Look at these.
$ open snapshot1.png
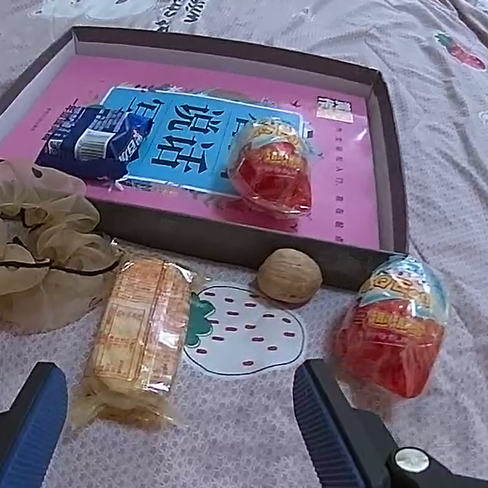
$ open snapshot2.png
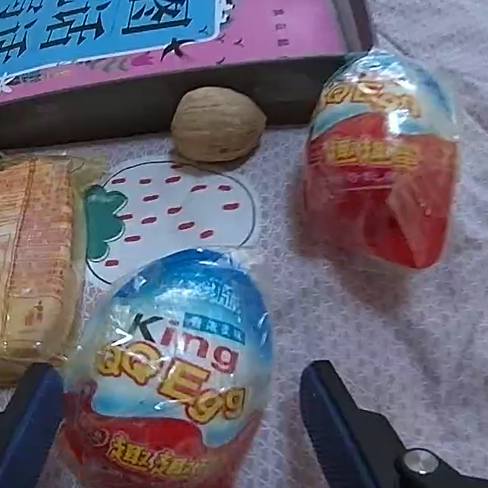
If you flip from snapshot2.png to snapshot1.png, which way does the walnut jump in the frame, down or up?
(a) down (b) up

(a)

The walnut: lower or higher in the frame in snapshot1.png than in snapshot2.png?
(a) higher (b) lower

(b)

